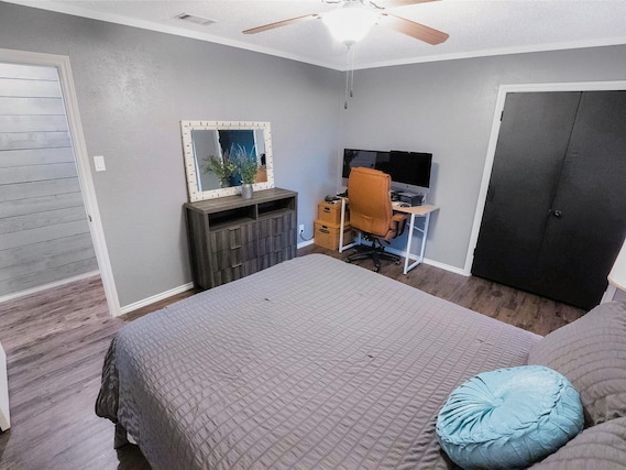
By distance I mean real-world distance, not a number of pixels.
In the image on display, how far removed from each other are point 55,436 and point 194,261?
1.60 m

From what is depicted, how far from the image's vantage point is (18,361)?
6.94ft

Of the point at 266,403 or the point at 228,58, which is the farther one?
the point at 228,58

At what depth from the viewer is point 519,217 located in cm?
303

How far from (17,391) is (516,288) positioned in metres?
4.17

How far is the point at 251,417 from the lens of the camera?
3.47ft

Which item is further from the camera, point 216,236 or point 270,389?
point 216,236

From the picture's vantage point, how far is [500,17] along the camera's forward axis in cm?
204

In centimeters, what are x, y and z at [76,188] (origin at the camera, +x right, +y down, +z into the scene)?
(-239, -46, 309)

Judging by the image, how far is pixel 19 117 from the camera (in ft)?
8.84

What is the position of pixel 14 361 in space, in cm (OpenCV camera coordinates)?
(-206, 87, 211)

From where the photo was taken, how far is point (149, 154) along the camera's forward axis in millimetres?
2542

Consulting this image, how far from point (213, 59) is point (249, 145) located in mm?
813

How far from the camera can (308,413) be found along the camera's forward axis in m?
1.09

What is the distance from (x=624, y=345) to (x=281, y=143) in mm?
3185

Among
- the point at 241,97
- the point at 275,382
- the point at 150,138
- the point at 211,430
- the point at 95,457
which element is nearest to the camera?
the point at 211,430

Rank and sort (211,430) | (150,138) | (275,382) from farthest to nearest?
(150,138) > (275,382) > (211,430)

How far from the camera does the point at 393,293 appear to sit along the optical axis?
1901 mm

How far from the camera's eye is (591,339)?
1140 mm

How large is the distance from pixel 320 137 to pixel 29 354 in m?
3.50

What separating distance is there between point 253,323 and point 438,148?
9.44 ft

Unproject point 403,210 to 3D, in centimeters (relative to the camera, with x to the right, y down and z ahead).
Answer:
(96, -26, 331)

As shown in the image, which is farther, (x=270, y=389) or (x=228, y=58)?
(x=228, y=58)
